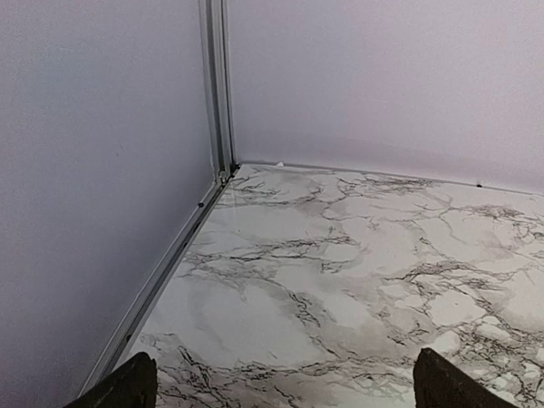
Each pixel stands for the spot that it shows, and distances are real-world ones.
Question: Checking: how far is the spot at <304, 35> from the spot at <506, 354>?
Answer: 45.2 cm

Question: closer one? the spot at <351, 24> / the spot at <308, 288>
Answer: The spot at <308, 288>

Question: Give me the depth of the spot at <213, 393>.
Answer: 18.2 cm

Question: What's the z-distance of the spot at <304, 35> from the camera?
Answer: 39.7 cm

Question: So how far away from us is the spot at <325, 244> in this picture?
Answer: 31.2 cm

Question: What is the distance between the camera and the spot at <506, 354>?
Answer: 17.9 cm

Question: What is the distance between the camera and the spot at <512, 221>?
Answer: 32.7 cm

